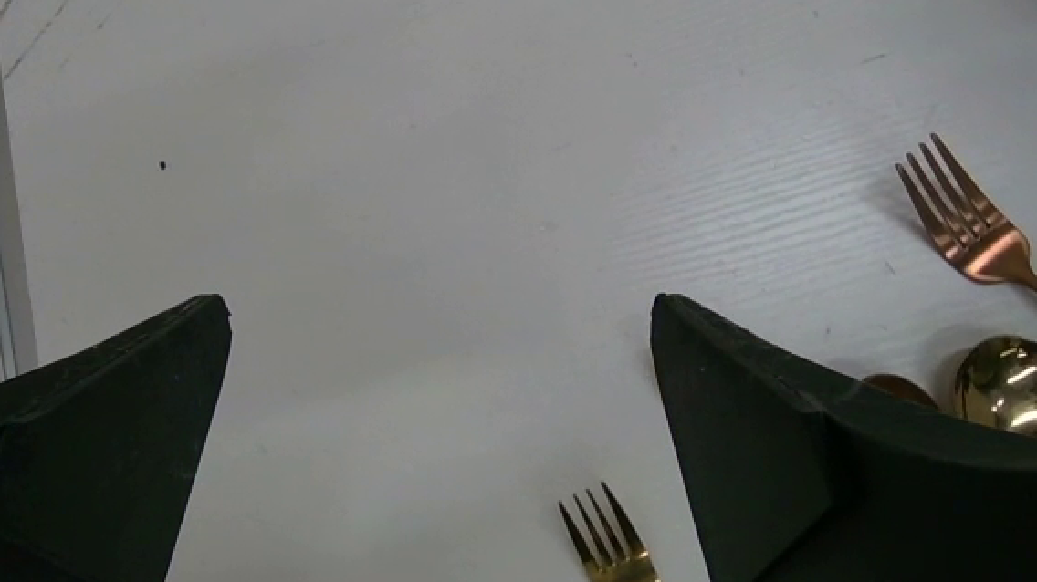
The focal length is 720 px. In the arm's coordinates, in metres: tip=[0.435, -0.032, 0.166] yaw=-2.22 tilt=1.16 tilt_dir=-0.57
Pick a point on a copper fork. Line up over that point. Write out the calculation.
Copper fork: pixel (966, 225)
Where the gripper would land: (519, 367)
Error right in the image ≈ 0.174 m
Error up in the image ≈ 0.048 m
Image right, in the arm's axes = (cos(yaw), sin(yaw)) = (cos(-2.22), sin(-2.22)) = (-0.605, -0.797)
Image up, in the arm's axes = (-sin(yaw), cos(yaw)) = (0.797, -0.605)
Move = error right × image right + error up × image up = 0.174 × (-0.605, -0.797) + 0.048 × (0.797, -0.605) = (-0.067, -0.168) m
Goal = tip + move = (0.435, -0.032) + (-0.067, -0.168) = (0.368, -0.200) m
Distance to move = √((-0.067)² + (-0.168)²) = 0.181 m
Lined up before the move (within 0.02 m)? 0.181 ≥ 0.02, so no
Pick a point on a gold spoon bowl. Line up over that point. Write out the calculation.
Gold spoon bowl: pixel (995, 378)
Where the gripper would land: (519, 367)
Error right in the image ≈ 0.168 m
Error up in the image ≈ -0.009 m
Image right, in the arm's axes = (cos(yaw), sin(yaw)) = (cos(-2.22), sin(-2.22)) = (-0.605, -0.797)
Image up, in the arm's axes = (-sin(yaw), cos(yaw)) = (0.797, -0.605)
Move = error right × image right + error up × image up = 0.168 × (-0.605, -0.797) + (-0.009) × (0.797, -0.605) = (-0.109, -0.128) m
Goal = tip + move = (0.435, -0.032) + (-0.109, -0.128) = (0.326, -0.160) m
Distance to move = √((-0.109)² + (-0.128)²) = 0.168 m
Lined up before the move (within 0.02 m)? 0.168 ≥ 0.02, so no
